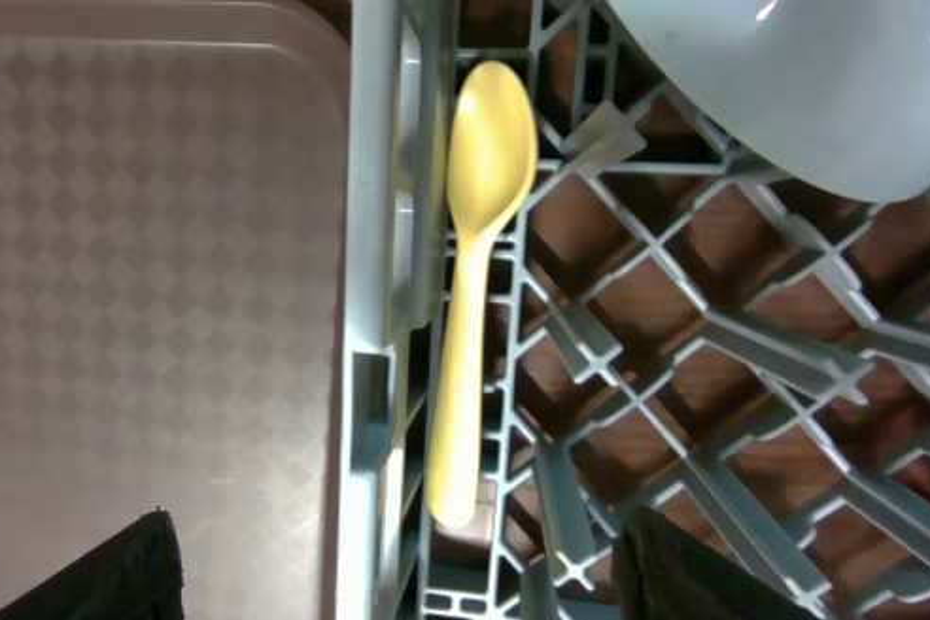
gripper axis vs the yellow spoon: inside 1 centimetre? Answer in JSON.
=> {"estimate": false}
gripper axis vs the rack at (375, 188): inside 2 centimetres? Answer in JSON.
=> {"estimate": false}
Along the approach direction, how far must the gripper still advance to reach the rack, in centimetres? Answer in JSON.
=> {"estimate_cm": 6.5}
